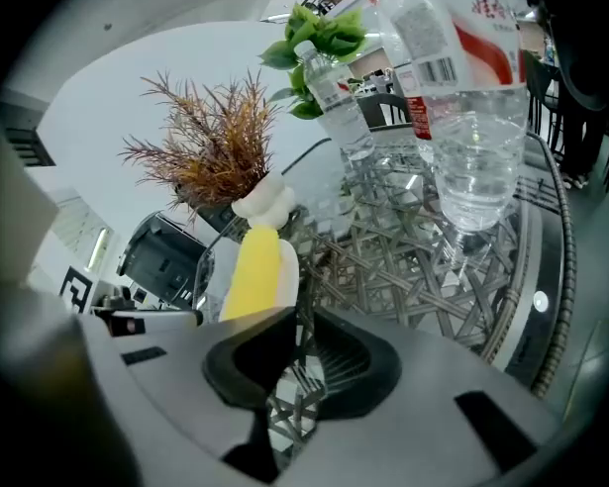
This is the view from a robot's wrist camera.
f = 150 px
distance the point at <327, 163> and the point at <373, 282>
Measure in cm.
32.7

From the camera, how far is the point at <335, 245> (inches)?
7.5

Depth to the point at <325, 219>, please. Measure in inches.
9.1

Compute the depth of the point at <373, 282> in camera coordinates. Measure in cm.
13.5

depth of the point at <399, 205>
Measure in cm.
16.3

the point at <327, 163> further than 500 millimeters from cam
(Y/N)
N

